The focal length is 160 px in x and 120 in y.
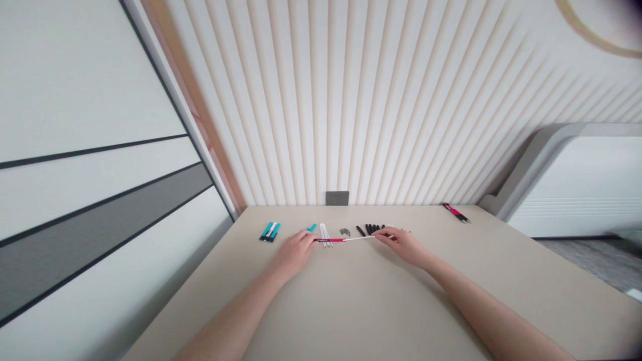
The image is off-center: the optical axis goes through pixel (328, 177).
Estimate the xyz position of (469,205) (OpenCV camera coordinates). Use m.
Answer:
(0.611, 0.159, 0.691)

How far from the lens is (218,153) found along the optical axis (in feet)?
1.61

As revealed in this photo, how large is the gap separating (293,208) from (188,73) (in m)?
0.57

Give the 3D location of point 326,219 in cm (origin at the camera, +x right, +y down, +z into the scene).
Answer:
(-0.8, 19.2, 55.3)

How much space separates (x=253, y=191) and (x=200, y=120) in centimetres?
32.6

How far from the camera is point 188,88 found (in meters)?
0.38

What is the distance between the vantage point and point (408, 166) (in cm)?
55.2

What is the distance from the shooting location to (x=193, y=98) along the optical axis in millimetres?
393

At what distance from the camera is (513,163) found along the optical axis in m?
0.56

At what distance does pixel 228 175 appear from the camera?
0.55m

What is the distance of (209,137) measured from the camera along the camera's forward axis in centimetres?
45.6

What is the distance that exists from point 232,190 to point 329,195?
0.36 metres

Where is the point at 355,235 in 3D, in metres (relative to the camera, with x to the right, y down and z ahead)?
(0.079, 0.230, 0.477)

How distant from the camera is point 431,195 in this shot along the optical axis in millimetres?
643

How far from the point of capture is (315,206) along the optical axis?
642 mm
